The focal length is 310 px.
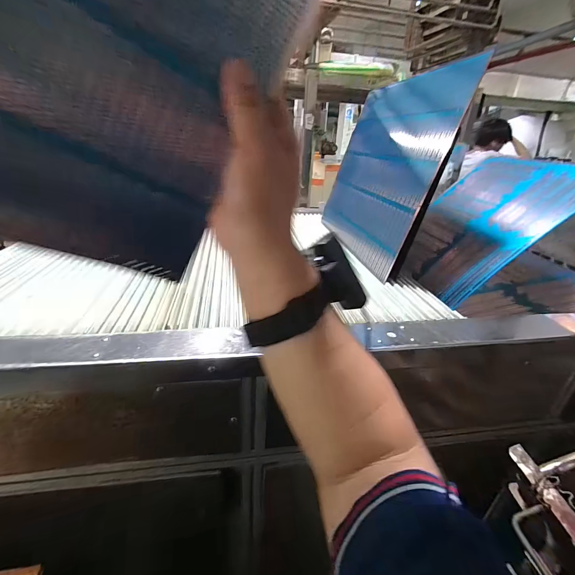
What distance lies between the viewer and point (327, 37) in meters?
1.402

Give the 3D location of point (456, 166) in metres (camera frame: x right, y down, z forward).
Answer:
(0.759, -0.545, 1.381)

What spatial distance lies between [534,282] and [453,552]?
2.198ft

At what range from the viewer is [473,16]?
3.847ft

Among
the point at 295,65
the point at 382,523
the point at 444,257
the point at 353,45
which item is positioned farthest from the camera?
the point at 353,45

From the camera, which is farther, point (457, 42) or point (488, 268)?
point (457, 42)

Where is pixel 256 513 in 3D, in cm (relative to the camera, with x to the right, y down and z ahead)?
(-5.1, 36.8, 50.1)

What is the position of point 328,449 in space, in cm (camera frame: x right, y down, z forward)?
(3.3, 13.3, 25.2)

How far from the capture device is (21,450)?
1.227 feet

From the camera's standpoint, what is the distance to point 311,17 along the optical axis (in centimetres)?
100.6

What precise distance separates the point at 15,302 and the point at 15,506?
46.2cm

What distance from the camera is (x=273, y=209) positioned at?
0.701 feet

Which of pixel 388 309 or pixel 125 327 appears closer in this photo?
pixel 125 327

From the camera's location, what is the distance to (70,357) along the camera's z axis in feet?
1.126

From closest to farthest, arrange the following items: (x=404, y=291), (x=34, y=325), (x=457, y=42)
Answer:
(x=34, y=325) < (x=404, y=291) < (x=457, y=42)

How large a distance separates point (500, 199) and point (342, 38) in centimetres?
131.2

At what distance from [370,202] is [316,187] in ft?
4.585

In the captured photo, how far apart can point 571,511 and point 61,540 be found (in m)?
0.922

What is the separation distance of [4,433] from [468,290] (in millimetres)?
680

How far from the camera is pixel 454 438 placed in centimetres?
60.9

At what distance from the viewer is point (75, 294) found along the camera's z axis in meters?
0.478

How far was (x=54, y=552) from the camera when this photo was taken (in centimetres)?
66.8

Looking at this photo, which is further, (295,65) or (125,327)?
(295,65)
